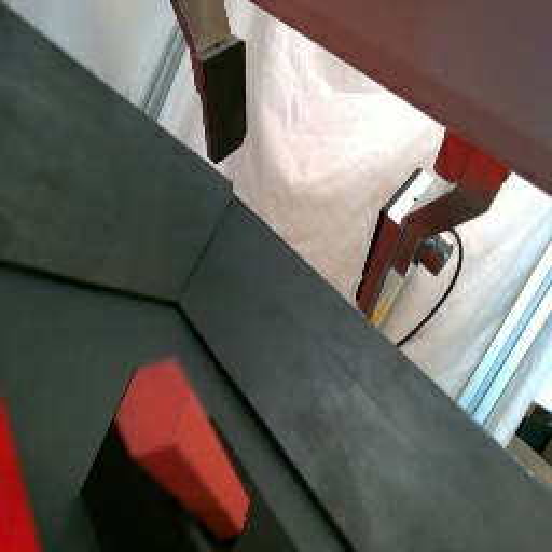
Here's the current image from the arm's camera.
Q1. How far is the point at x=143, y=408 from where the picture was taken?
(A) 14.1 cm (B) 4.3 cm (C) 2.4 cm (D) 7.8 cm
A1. (A)

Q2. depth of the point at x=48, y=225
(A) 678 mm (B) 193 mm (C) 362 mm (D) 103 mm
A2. (C)

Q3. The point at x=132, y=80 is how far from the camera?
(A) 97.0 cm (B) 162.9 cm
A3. (A)

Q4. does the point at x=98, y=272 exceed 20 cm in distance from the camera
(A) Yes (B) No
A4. (A)

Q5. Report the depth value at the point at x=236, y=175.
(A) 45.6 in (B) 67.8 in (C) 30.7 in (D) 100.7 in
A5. (C)

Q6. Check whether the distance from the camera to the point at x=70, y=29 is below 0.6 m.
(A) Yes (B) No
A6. (B)

